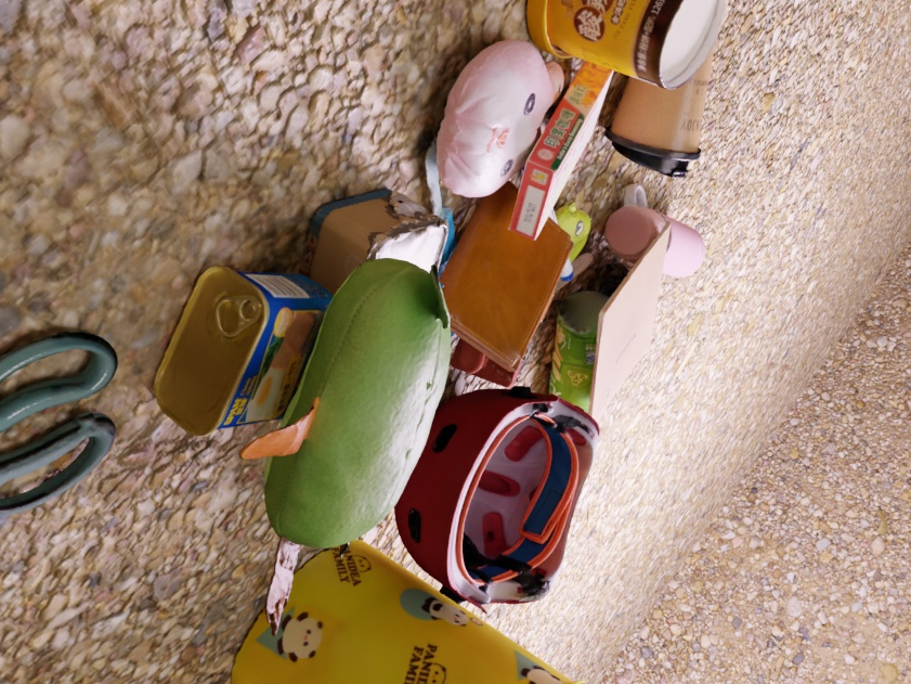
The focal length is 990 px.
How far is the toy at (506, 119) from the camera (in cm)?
75.1
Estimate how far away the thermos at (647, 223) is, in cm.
113.5
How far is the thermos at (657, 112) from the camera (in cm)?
92.6
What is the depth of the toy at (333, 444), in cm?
64.0
